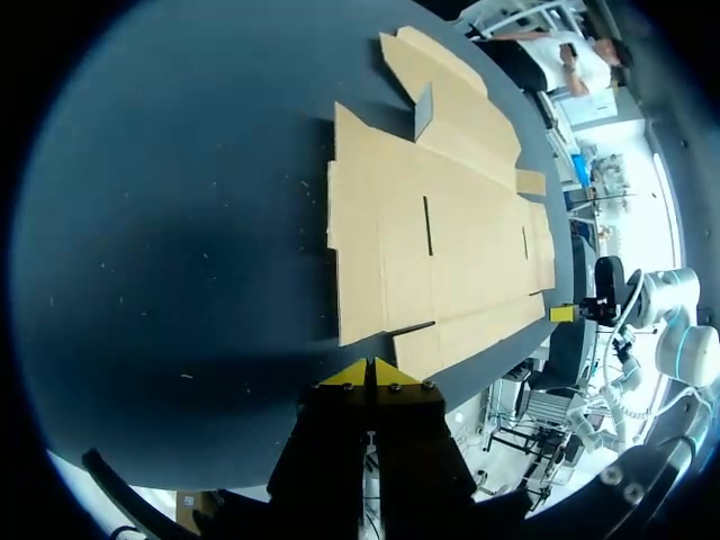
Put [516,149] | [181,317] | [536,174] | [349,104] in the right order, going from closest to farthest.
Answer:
1. [181,317]
2. [349,104]
3. [536,174]
4. [516,149]

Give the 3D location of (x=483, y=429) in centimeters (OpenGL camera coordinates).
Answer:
(91.1, -122.1, -146.9)

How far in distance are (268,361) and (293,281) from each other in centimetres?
4.3

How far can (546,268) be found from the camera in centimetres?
29.4

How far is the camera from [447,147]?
0.187 m

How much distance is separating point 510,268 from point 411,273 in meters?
0.157

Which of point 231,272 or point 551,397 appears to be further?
point 551,397

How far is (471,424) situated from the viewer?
4.682 ft

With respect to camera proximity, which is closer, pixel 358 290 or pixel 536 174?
pixel 358 290

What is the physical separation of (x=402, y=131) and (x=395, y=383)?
0.174 m

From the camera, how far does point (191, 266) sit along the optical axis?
0.288 feet

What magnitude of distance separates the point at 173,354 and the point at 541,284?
418mm

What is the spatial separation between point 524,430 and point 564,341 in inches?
54.18

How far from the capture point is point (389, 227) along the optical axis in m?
0.148

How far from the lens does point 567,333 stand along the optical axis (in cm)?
82.5

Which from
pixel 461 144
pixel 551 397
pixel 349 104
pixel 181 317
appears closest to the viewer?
pixel 181 317

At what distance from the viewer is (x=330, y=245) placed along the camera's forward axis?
0.106 m

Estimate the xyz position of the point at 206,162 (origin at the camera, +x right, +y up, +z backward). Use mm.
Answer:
(-84, 59, -89)

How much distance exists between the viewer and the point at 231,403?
93mm

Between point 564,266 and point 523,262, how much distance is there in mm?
310

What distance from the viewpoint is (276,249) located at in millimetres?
111

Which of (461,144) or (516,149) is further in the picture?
(516,149)

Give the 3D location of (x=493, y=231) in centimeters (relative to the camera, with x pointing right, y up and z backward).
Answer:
(12.8, 4.9, -22.0)
